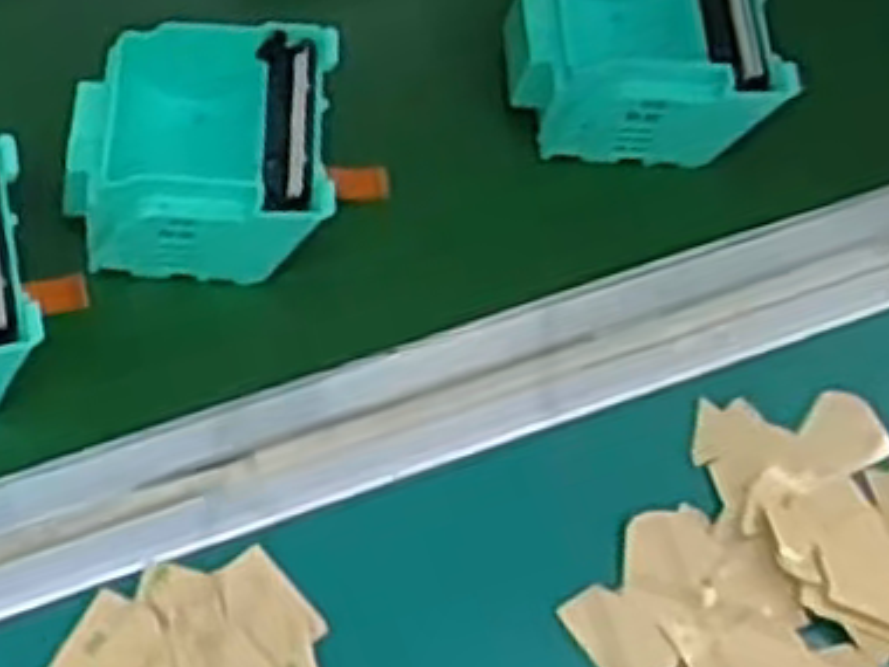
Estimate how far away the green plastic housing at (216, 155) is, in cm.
47.6
